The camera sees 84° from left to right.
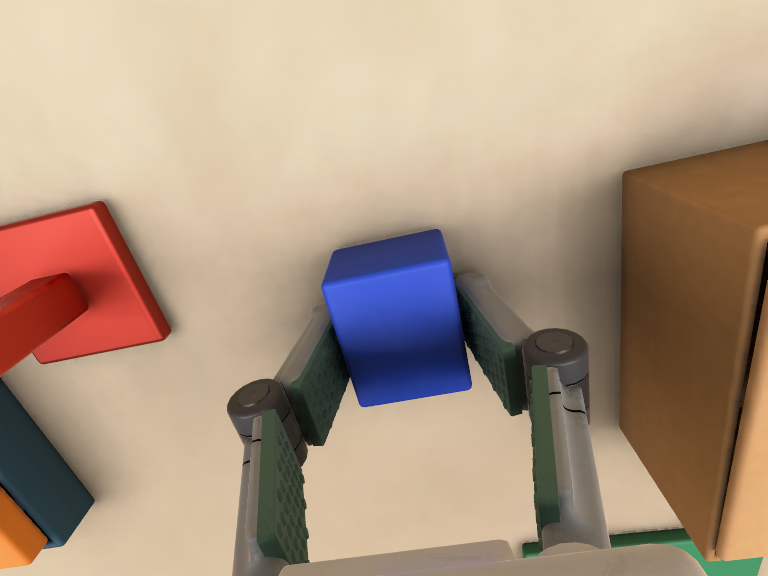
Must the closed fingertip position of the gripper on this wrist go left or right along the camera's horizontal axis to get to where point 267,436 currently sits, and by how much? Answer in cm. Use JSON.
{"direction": "left", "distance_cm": 3.6}

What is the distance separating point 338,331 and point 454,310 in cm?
3.7

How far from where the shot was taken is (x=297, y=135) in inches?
5.50

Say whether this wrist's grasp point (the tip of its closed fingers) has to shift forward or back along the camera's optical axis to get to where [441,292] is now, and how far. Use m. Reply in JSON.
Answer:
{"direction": "back", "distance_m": 0.028}

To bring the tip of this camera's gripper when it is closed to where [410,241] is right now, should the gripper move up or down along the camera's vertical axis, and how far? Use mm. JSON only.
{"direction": "up", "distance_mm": 31}

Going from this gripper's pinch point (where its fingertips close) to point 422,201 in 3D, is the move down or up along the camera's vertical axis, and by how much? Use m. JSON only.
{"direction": "up", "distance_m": 0.045}

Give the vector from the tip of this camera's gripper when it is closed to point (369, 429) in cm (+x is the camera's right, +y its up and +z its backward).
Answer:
(-1.4, -5.0, -3.8)

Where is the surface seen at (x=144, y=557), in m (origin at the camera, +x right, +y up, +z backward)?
(-0.135, -0.152, -0.241)

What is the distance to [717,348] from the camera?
4.34 inches

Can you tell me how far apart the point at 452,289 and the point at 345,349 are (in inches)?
1.56

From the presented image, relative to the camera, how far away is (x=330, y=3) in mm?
123

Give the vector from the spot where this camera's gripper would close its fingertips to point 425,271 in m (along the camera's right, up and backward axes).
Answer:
(0.005, 0.020, 0.031)

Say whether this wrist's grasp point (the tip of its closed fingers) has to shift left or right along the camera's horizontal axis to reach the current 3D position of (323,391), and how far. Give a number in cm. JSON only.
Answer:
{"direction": "left", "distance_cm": 2.6}

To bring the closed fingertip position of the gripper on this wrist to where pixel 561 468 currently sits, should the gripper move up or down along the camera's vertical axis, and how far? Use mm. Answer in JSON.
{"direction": "down", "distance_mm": 18}

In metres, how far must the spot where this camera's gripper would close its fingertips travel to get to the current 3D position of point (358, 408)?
0.054

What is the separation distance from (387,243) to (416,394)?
53 millimetres

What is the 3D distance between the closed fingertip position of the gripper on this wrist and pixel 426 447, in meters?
0.074

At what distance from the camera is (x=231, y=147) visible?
5.58 inches

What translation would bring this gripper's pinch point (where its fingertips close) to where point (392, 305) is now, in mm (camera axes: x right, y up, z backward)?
(-5, 10, 26)

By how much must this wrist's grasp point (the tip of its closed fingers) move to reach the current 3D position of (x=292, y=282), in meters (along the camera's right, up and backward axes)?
(-0.042, 0.017, -0.006)
